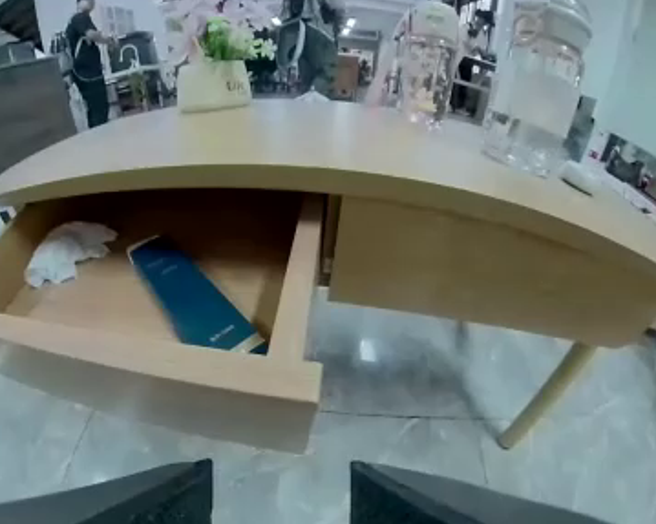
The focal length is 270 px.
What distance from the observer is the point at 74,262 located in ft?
0.75

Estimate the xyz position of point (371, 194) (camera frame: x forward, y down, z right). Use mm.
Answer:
(174, -41, 27)

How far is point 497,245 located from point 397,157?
0.304 ft

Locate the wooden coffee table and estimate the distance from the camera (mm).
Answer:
(426,163), 202 mm

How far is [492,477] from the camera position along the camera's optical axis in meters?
0.40

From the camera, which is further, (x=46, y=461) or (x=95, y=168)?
(x=46, y=461)

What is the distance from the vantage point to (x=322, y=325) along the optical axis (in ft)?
2.15

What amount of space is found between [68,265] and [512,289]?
1.400 feet

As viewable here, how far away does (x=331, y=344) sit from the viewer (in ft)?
2.02

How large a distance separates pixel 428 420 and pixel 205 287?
1.667 ft

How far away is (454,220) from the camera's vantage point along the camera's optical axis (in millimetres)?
183

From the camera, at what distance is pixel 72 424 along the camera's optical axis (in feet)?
1.13

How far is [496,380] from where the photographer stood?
589 mm

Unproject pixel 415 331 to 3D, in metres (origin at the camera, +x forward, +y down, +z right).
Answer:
(0.684, 0.167, 0.226)

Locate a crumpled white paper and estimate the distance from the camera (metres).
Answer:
(70,252), 0.230 metres

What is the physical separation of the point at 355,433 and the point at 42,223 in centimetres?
58.1

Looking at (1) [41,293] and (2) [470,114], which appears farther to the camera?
(2) [470,114]

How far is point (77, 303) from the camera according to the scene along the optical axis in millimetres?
193

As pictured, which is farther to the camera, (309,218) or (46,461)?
(46,461)

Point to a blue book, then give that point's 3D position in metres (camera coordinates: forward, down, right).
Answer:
(194, 294), at (0.190, 0.022, -0.099)
